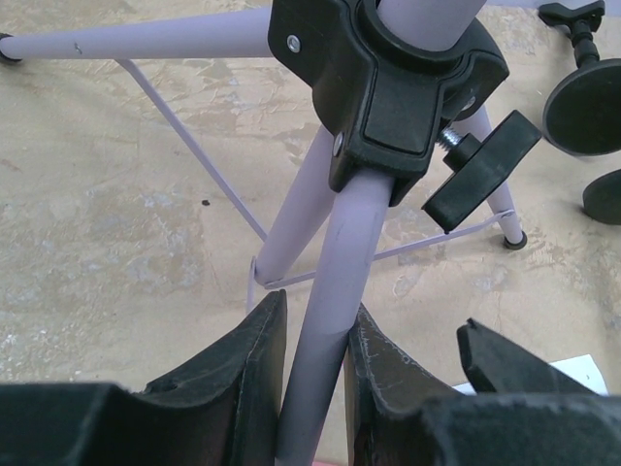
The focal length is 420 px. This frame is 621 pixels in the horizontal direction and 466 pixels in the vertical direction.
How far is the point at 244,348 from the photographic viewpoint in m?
0.095

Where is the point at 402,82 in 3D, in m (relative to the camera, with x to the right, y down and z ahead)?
(0.021, -0.034, 0.092)

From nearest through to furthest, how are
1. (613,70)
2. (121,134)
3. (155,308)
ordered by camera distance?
(155,308) → (121,134) → (613,70)

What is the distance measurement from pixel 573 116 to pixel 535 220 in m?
0.125

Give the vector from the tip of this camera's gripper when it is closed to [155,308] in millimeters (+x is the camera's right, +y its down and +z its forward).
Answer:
(-102, 24, 129)

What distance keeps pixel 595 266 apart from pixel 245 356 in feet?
1.439

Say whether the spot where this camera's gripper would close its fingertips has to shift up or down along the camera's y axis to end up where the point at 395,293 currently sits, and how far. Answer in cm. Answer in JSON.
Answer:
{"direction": "down", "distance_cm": 2.3}

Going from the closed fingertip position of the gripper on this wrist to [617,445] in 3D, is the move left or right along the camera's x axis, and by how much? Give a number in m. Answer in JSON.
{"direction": "right", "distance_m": 0.020}

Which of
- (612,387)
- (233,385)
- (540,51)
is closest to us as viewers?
(233,385)

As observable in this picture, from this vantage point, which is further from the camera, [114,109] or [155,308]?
[114,109]

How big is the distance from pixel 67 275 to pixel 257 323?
21.0 centimetres

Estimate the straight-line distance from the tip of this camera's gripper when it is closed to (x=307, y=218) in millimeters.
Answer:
36

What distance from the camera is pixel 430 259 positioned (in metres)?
0.352

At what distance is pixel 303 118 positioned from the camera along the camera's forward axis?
37.2cm

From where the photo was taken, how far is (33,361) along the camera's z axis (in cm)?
24.8

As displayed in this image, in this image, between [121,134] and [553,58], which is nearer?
[121,134]

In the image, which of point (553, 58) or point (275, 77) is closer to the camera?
point (275, 77)

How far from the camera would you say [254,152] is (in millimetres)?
344

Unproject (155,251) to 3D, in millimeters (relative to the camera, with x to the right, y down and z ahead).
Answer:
(-105, 13, 291)

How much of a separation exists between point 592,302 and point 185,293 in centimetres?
37.1

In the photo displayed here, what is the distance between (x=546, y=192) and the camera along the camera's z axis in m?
0.427

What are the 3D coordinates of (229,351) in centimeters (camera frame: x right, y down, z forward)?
(-1.8, 2.6, 9.3)

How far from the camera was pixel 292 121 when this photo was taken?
0.367 metres

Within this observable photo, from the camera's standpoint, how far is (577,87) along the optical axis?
1.323 feet

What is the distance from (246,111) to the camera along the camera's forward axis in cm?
35.7

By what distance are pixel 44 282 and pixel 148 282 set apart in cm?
5.9

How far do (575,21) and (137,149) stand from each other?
0.575 m
